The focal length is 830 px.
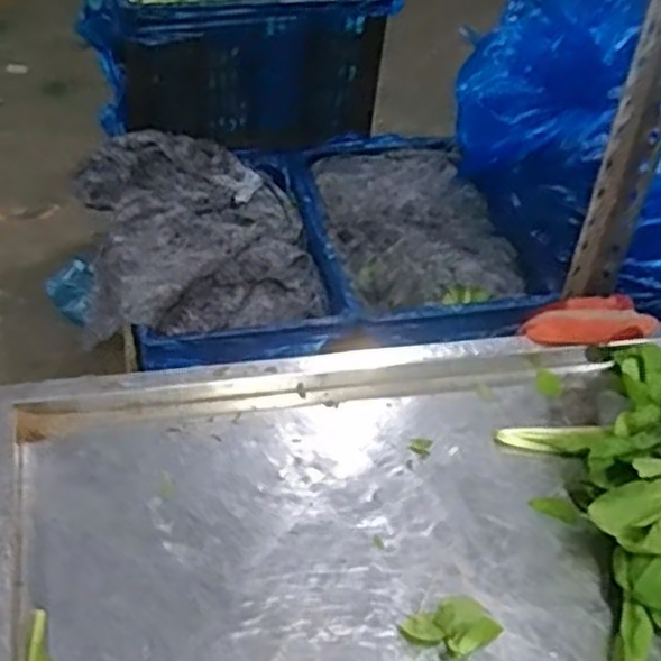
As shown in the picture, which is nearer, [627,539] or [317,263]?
[627,539]

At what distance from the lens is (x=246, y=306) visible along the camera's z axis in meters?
1.340

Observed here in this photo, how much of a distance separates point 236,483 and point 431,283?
88.1 cm

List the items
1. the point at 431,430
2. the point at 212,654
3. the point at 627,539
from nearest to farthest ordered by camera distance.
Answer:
1. the point at 212,654
2. the point at 627,539
3. the point at 431,430

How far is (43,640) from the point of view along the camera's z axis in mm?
487

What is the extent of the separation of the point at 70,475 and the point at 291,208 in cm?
99.5

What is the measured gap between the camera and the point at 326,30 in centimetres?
150.5

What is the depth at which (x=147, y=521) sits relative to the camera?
56.3 cm

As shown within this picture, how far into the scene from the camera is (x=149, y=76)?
144.7 centimetres

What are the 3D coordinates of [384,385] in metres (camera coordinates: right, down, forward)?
(0.043, 0.045, 0.680)

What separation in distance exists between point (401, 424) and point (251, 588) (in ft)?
0.616

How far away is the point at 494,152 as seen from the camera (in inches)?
55.62

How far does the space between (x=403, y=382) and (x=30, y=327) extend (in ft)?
4.289

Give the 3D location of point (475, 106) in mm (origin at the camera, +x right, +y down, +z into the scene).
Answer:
(233, -365, 1432)

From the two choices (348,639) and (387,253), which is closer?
(348,639)

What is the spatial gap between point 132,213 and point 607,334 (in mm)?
908

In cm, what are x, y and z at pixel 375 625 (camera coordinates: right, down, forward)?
(3.0, 19.3, 53.2)

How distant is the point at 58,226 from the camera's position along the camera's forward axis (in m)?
1.986

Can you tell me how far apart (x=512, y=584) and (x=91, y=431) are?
1.057ft

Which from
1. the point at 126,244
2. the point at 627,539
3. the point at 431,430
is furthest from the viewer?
the point at 126,244

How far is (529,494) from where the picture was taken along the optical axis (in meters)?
0.625

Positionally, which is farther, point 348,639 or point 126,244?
point 126,244

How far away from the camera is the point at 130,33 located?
4.578ft
